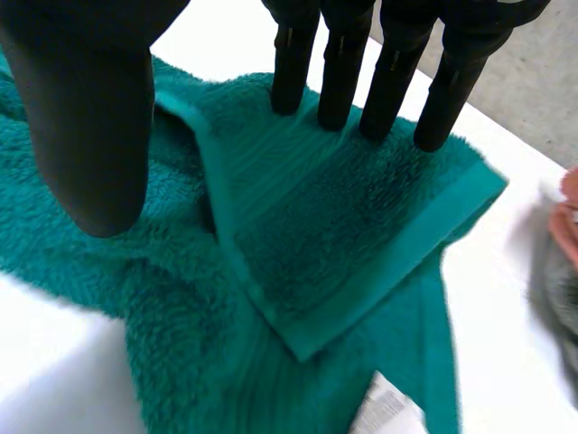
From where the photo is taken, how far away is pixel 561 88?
0.486 metres

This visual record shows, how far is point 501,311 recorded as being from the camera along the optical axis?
0.215m

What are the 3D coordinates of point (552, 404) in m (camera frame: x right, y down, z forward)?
(0.136, 0.097, 0.181)

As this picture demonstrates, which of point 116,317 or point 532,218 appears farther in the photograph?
point 532,218

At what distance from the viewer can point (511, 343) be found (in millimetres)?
200

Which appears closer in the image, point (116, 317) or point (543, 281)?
point (116, 317)

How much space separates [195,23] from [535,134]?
0.497 m

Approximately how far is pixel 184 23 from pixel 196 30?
1.4 centimetres

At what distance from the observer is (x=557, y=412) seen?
0.178 meters

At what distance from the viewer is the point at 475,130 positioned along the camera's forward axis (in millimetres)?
466

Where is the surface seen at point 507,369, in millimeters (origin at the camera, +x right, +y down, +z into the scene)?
(117, 82, 186)

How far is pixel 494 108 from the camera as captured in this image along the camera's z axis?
541 mm

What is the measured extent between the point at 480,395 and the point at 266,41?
0.357m

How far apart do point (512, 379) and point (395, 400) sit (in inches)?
3.14

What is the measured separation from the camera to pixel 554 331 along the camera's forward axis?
21.9cm

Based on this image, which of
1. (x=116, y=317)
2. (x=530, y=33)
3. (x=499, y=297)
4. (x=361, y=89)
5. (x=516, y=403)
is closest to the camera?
(x=116, y=317)

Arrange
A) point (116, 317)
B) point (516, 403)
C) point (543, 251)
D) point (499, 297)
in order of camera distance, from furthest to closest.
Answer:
point (543, 251), point (499, 297), point (516, 403), point (116, 317)

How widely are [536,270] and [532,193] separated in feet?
0.520

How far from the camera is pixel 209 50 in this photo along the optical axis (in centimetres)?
30.8

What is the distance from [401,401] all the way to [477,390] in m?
0.049

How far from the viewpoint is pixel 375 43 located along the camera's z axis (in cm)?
58.2

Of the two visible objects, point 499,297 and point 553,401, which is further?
point 499,297

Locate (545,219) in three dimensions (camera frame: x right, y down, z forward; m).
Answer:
(0.252, 0.005, 0.343)
